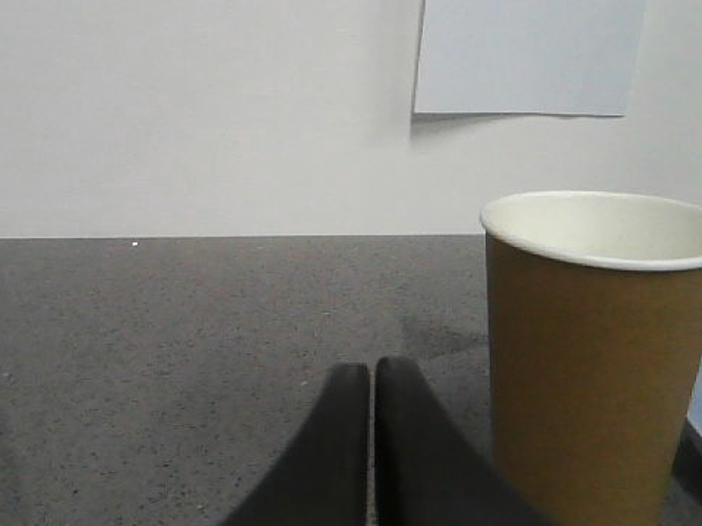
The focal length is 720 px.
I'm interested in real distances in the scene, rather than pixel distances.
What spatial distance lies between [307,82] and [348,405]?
1.828 feet

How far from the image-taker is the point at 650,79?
651 mm

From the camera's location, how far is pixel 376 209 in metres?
0.67

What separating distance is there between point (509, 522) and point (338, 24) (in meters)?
0.59

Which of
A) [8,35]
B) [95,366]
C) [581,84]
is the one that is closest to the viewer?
[95,366]

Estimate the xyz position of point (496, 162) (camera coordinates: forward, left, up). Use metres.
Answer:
(0.663, -0.136, 0.093)

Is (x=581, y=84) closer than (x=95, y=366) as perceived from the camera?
No

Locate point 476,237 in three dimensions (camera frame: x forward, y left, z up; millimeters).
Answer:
(670, -117, 24)

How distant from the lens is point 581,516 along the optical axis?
0.854 ft

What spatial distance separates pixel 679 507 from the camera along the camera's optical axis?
31.2 cm

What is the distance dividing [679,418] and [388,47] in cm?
45.1

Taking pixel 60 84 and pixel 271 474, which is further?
pixel 60 84

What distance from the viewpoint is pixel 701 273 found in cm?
22.0

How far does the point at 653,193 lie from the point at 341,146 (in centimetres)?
30.7

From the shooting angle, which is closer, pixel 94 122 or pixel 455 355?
pixel 455 355

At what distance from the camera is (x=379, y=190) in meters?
0.66

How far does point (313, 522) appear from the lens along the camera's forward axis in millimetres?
73

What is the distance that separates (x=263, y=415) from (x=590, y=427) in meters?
0.18

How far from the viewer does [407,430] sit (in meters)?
0.09

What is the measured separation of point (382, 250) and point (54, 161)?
0.964ft

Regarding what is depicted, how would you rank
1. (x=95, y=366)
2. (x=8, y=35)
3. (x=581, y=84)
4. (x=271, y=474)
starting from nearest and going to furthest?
1. (x=271, y=474)
2. (x=95, y=366)
3. (x=8, y=35)
4. (x=581, y=84)

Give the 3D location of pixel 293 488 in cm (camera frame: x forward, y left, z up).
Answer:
(8.0, 0.6, -2.5)

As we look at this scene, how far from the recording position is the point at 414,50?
0.62 metres
